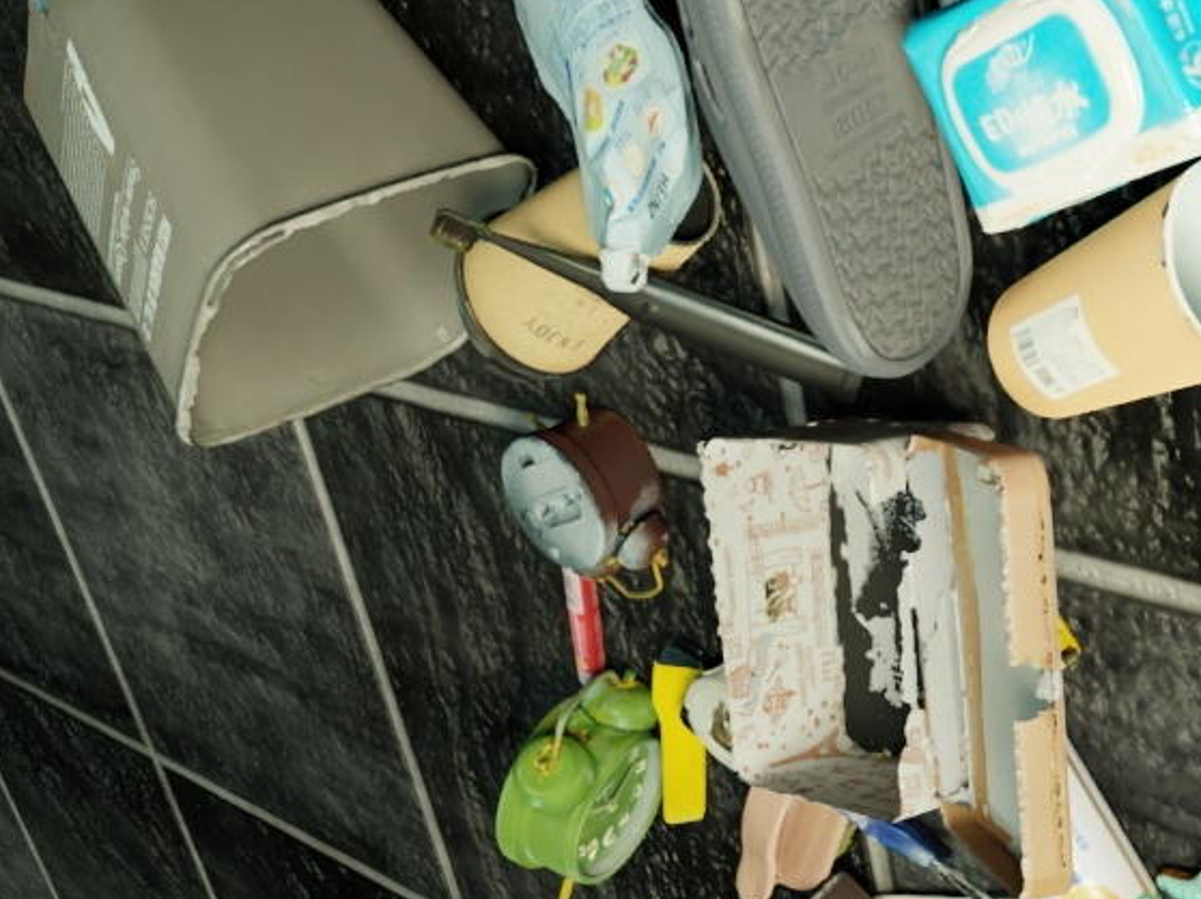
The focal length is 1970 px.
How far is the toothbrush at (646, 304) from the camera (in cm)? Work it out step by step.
Edges: (436, 217), (862, 381)
Physical size across the line of sight ≈ 21.3 cm
Size in pixels = √((862 − 436)² + (381 − 217)²) = 456 px
Depth = focal length × physical size / size in pixels = 1970 × 21.3 / 456 = 92.0 cm
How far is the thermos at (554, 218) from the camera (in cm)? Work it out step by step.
Edges: (713, 176), (520, 372)
Physical size across the line of sight ≈ 13.6 cm
Size in pixels = √((713 − 520)² + (372 − 176)²) = 275 px
Depth = focal length × physical size / size in pixels = 1970 × 13.6 / 275 = 97.4 cm
